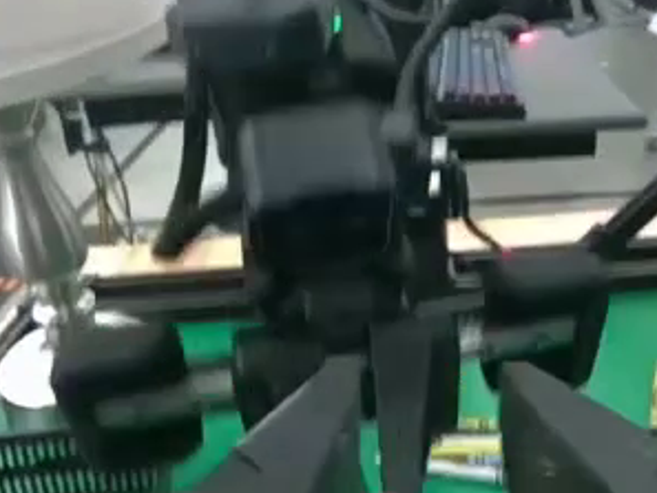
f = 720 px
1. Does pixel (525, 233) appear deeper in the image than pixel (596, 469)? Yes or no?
Yes
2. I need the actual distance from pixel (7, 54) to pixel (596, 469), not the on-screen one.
Approx. 37.9 cm
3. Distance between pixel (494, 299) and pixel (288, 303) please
Approx. 7.2 cm
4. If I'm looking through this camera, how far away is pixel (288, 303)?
Approx. 24.5 cm
